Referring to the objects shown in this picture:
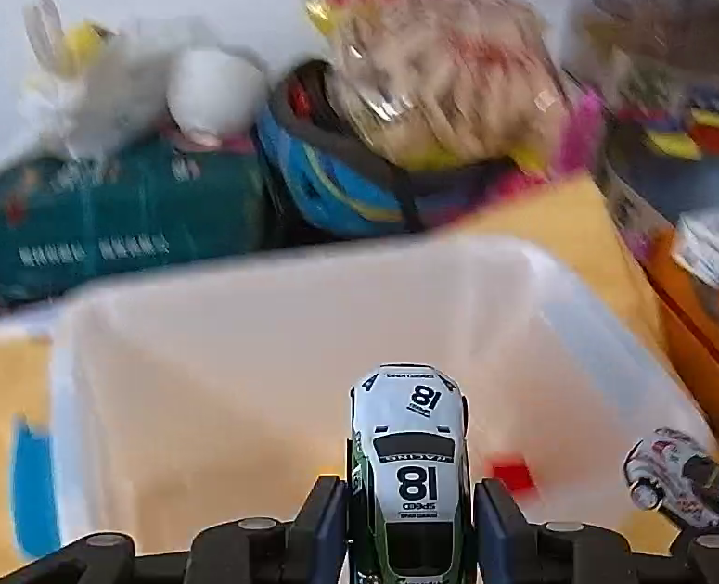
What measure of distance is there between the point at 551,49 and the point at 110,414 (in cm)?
62.8

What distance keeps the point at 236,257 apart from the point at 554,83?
0.316 metres

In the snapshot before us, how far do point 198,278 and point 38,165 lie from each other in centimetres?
35.4

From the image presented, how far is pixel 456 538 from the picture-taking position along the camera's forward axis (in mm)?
129

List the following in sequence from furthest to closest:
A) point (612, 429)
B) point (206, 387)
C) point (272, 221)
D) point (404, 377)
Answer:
1. point (272, 221)
2. point (206, 387)
3. point (612, 429)
4. point (404, 377)

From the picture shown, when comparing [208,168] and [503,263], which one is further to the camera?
[208,168]

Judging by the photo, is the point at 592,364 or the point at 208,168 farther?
the point at 208,168

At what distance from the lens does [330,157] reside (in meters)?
0.569

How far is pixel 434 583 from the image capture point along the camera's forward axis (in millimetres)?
127

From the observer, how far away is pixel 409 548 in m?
0.128

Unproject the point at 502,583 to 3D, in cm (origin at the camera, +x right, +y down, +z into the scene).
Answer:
(2.2, 4.5, 9.8)

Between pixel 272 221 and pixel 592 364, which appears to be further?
pixel 272 221

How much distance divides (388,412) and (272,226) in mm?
475

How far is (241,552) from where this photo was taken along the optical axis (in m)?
0.090

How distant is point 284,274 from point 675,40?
0.411 m

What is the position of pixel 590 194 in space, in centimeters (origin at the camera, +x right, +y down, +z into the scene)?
(18.1, -7.9, 52.3)

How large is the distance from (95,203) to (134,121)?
108mm

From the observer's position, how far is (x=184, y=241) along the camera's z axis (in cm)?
57.5

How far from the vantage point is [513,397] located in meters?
0.421

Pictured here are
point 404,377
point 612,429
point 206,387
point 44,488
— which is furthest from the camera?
point 206,387

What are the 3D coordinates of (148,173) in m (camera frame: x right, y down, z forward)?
(-0.182, -0.103, 0.575)

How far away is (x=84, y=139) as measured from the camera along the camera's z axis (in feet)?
1.914

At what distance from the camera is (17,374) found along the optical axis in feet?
1.414
